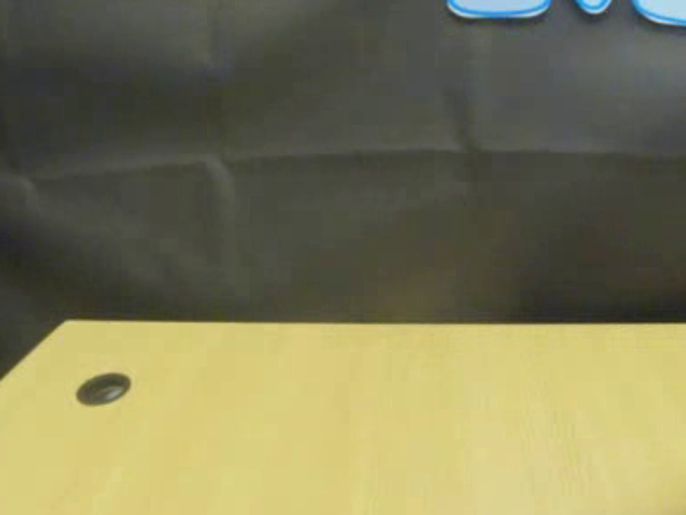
Pixel (173, 485) is how far from the camera, in metres? Number only.
Answer:
0.352
Depth check: is pixel (25, 371) in front of pixel (549, 485) from the camera's point of view?
Answer:
No
I'd like the distance from the camera to pixel (350, 241). Measure in metres. Number only.
Answer:
0.669
What is the depth value of pixel (259, 264), in metres? Number only.
Answer:
0.697
